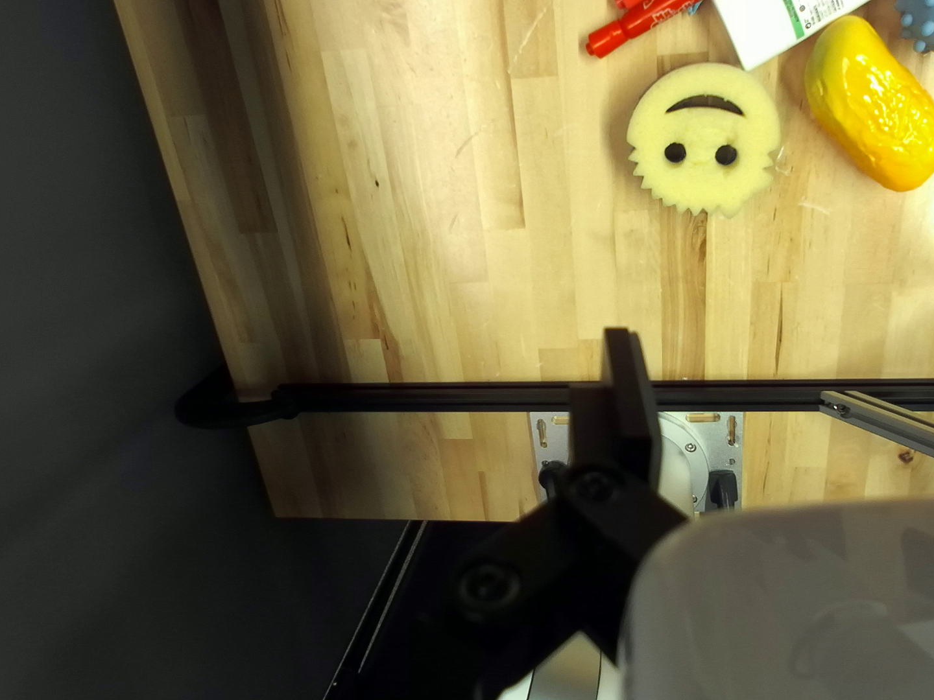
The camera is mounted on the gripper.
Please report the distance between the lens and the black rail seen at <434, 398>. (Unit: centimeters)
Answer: 61.5 centimeters or so.
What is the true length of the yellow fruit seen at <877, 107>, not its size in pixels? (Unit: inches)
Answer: 4.5 inches.
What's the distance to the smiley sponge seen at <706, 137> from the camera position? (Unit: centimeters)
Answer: The camera is 47.0 centimeters from the smiley sponge seen at <706, 137>.
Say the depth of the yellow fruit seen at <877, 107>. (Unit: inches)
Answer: It's about 17.2 inches away.
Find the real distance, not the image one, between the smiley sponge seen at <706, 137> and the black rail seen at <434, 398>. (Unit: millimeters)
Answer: Best guess: 315 millimeters.
